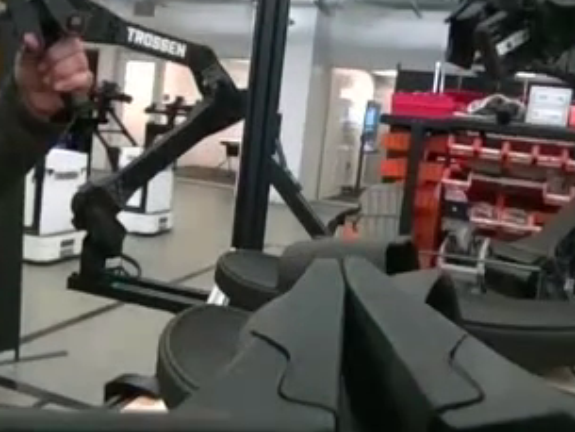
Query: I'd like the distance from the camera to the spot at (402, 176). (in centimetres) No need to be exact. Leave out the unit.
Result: 267
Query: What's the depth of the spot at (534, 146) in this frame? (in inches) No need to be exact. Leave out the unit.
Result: 86
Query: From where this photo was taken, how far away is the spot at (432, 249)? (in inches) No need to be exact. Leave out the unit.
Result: 98
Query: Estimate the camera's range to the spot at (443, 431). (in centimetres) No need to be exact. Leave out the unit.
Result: 6
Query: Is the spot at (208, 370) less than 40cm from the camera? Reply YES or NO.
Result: YES.
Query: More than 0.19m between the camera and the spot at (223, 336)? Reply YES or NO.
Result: YES.
